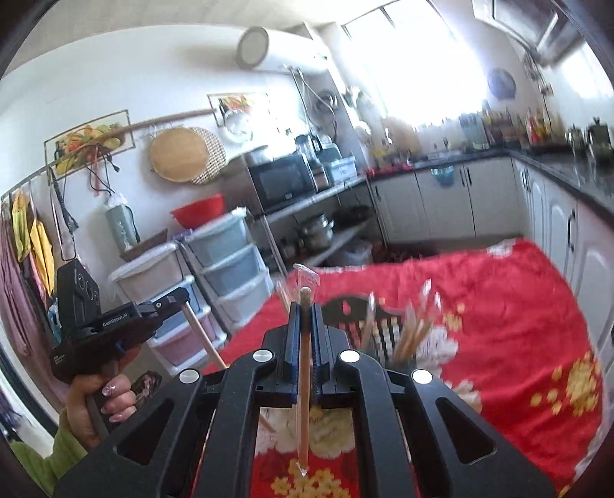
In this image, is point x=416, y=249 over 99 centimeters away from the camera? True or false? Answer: true
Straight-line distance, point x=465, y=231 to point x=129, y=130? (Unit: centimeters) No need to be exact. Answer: roughly 247 centimeters
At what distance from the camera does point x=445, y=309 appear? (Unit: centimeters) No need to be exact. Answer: Roughly 39 centimeters.
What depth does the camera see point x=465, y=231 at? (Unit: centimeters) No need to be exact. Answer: Maybe 159 centimeters.
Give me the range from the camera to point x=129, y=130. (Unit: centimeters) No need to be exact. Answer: Looks like 94 centimeters.
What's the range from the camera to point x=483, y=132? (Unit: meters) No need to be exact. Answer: Around 1.45 meters.
